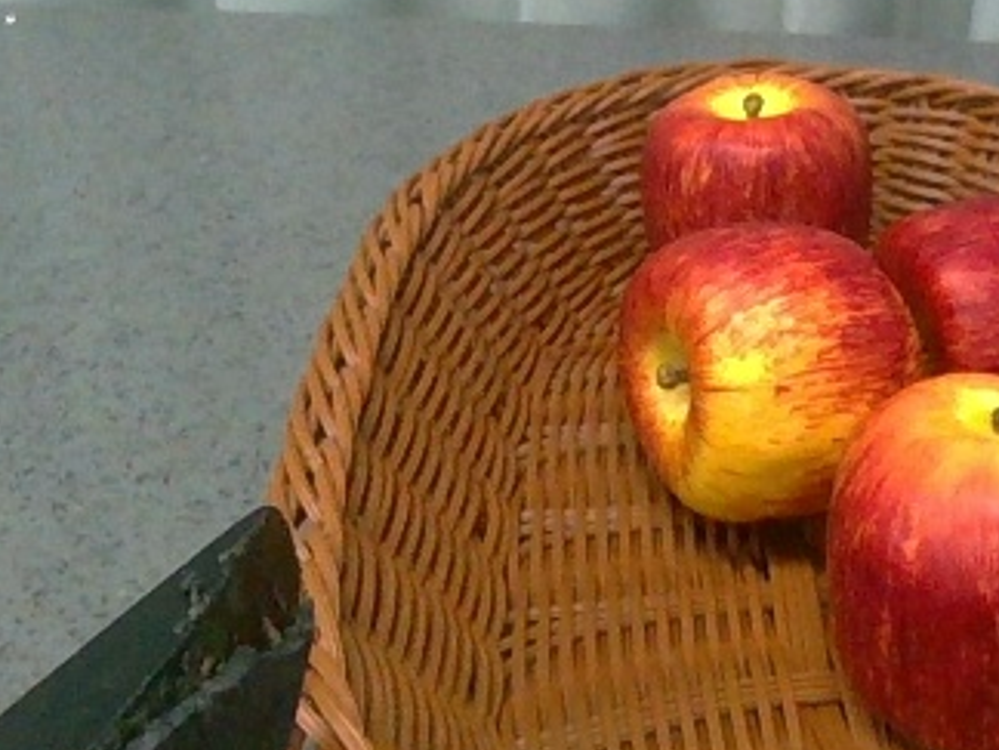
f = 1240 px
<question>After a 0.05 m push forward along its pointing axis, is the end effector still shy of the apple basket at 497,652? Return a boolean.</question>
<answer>True</answer>
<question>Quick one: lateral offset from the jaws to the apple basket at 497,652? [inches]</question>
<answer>1.9 left</answer>
